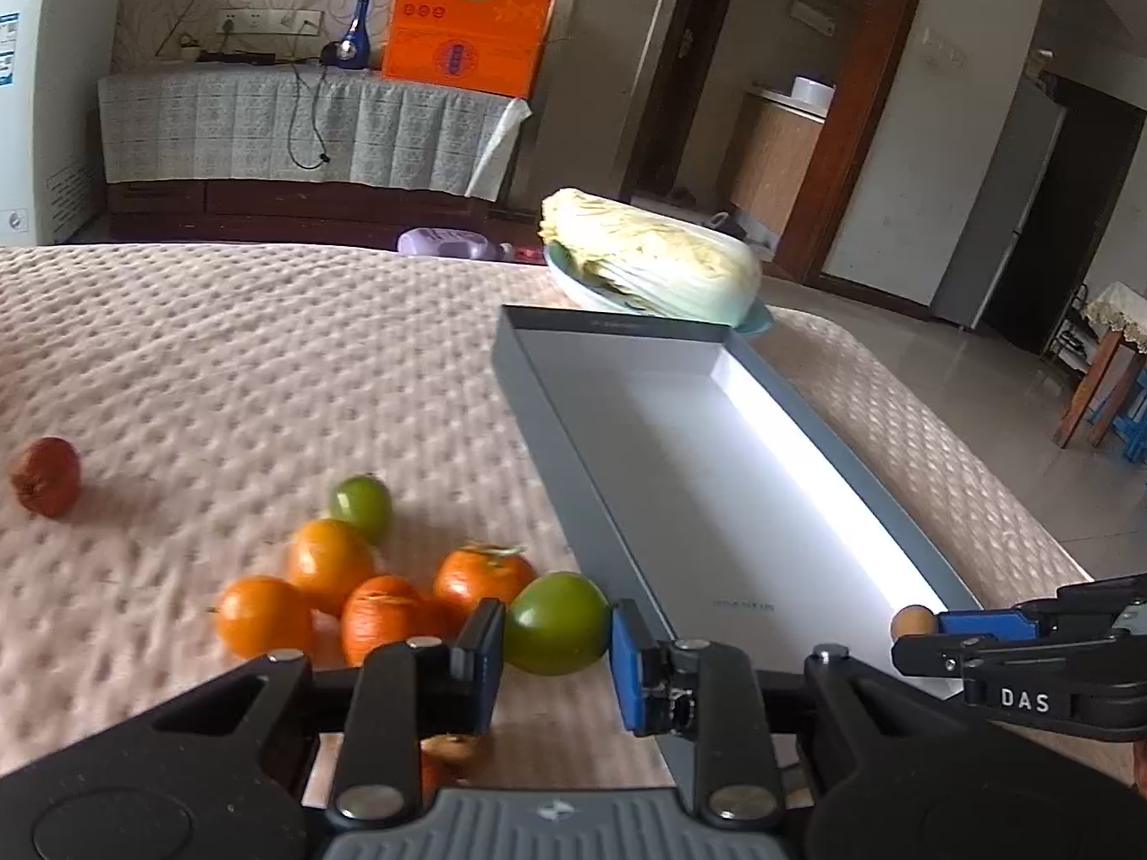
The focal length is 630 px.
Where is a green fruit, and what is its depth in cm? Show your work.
Location: (558, 635)
Edge pixels: (552, 676), (562, 572)
Apparent size = sqrt((562 - 552)^2 + (676 - 572)^2) = 104 px
Physical size ≈ 2.6 cm
Depth = focal length * physical size / apparent size = 630 * 2.6 / 104 = 15.8 cm
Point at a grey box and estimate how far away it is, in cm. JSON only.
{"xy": [561, 445], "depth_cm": 28.7}
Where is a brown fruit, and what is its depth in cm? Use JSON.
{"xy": [913, 618], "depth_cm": 24.5}
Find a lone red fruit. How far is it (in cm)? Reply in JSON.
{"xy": [46, 476], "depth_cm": 19.9}
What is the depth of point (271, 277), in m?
0.420
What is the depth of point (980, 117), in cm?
208.7
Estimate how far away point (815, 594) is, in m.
0.290
